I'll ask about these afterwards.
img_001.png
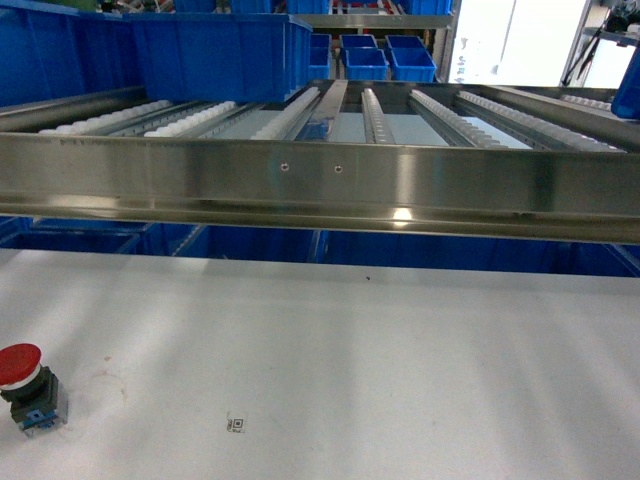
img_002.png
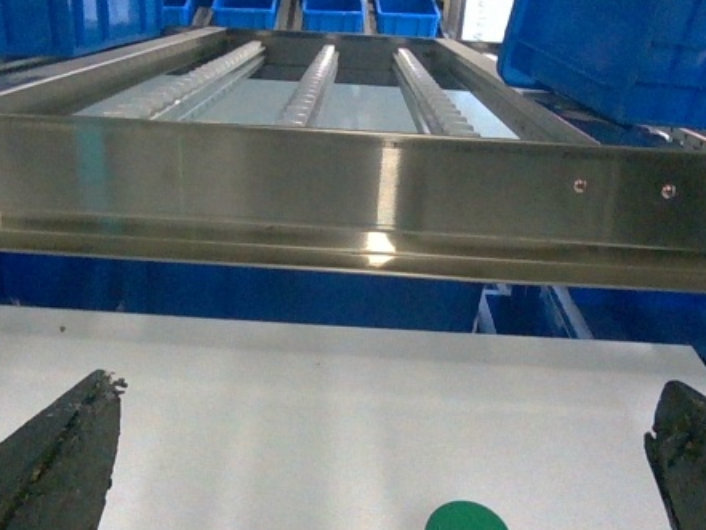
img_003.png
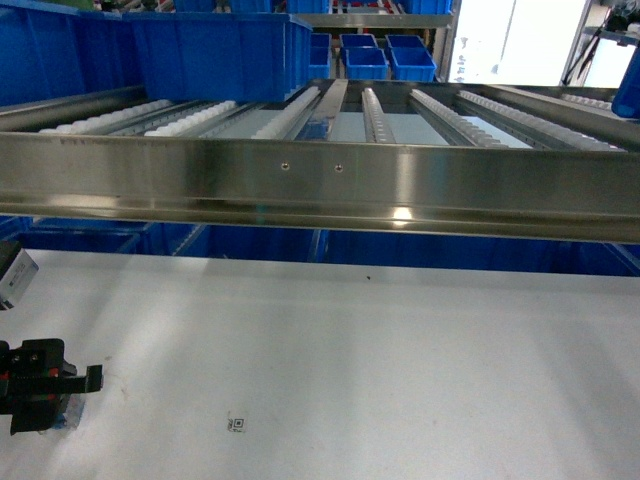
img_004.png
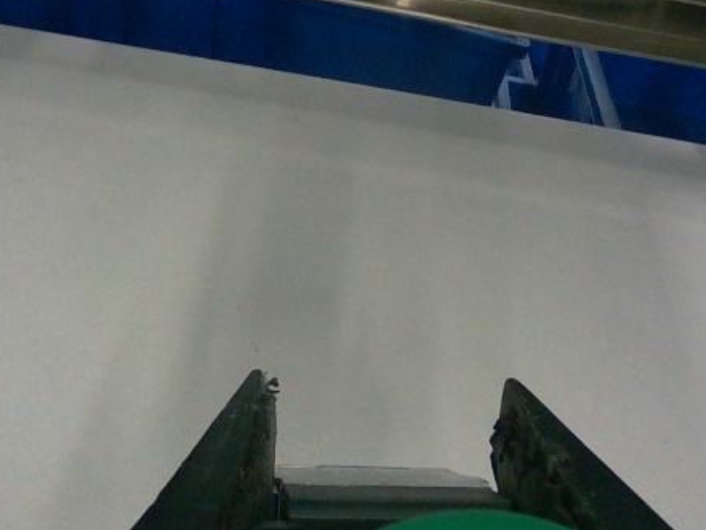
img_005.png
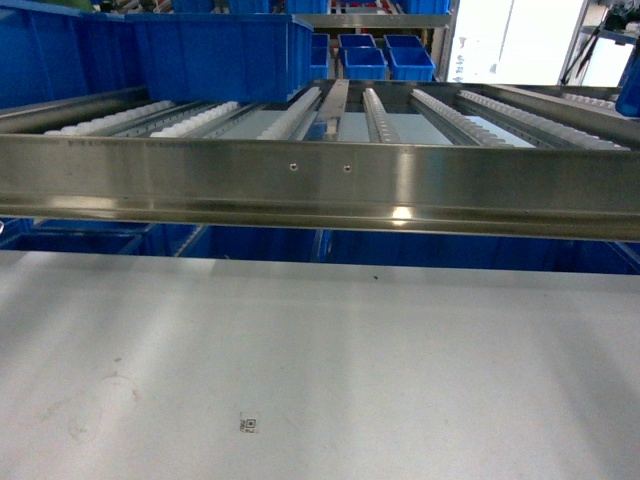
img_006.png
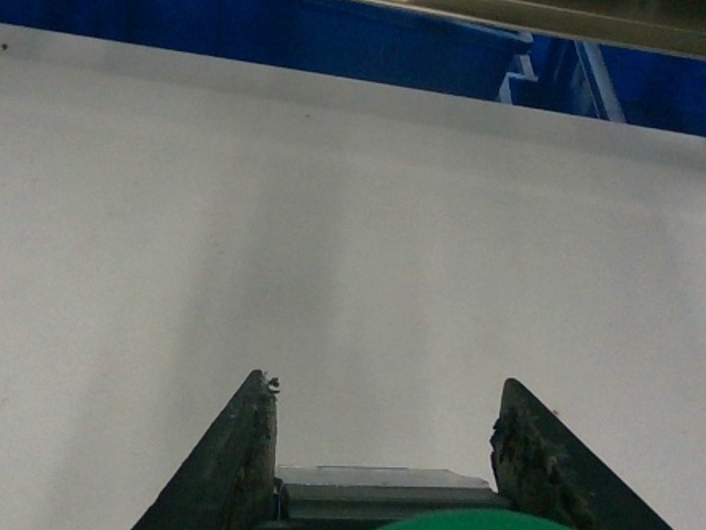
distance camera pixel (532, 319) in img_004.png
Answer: Close to 32.9cm.
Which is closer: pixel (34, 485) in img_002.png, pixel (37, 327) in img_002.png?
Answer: Closer: pixel (34, 485) in img_002.png
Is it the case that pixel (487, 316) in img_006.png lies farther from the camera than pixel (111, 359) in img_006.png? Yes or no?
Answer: yes
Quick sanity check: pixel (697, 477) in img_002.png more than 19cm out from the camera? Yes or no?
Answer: no
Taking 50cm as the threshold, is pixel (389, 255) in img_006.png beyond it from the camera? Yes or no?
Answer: no
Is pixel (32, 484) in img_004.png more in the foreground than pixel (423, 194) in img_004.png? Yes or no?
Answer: yes
